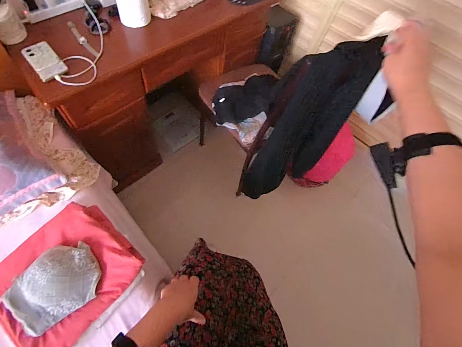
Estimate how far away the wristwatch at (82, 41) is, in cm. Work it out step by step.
Endpoints: (67, 22), (95, 57)
True span ≈ 15.0 cm
Apparent span = √((95 − 67)² + (57 − 22)²) = 45 px
Focal length ≈ 240 px
Distance from the camera = focal length × true span ÷ apparent span = 240 × 15.0 ÷ 45 = 80.0 cm
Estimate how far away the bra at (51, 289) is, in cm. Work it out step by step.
Endpoints: (11, 315), (95, 257)
True span ≈ 22.6 cm
Apparent span = √((95 − 11)² + (315 − 257)²) = 102 px
Distance from the camera = focal length × true span ÷ apparent span = 240 × 22.6 ÷ 102 = 53.2 cm
